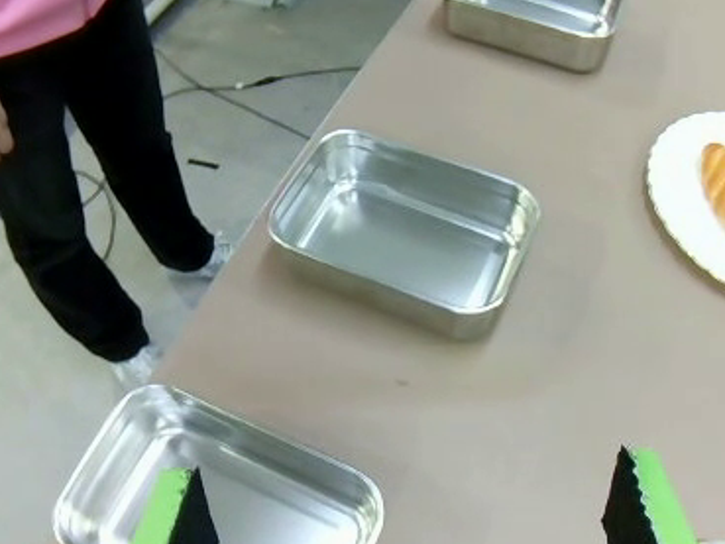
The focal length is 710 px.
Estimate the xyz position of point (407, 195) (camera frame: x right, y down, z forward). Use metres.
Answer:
(0.037, -0.062, 0.578)

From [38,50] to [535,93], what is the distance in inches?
24.03

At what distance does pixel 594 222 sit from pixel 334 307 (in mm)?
232

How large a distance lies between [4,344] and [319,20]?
1368mm

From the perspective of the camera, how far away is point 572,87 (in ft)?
2.231

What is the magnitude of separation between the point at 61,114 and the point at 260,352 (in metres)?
0.644

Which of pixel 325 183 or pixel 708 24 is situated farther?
pixel 708 24

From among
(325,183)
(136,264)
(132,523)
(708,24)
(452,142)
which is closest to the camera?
(132,523)

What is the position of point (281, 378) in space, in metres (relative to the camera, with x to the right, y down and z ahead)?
(-0.058, 0.076, 0.507)

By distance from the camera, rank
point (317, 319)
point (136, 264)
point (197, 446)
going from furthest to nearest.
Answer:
1. point (136, 264)
2. point (317, 319)
3. point (197, 446)

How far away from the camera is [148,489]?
0.435 meters

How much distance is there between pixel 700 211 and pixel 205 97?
167.4cm

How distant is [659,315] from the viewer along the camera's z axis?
53.0 centimetres

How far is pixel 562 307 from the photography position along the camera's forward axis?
53.7cm

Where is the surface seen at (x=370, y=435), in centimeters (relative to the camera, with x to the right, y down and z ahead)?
(0.6, 11.2, 48.2)

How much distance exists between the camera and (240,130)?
6.302 feet

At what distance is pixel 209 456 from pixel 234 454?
0.062ft

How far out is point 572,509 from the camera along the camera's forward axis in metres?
0.447

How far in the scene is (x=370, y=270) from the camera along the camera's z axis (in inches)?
21.80

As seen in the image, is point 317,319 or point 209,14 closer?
point 317,319

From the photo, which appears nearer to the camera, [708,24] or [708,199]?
[708,199]

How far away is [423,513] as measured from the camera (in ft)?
1.477

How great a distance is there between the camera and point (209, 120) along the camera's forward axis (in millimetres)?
1949
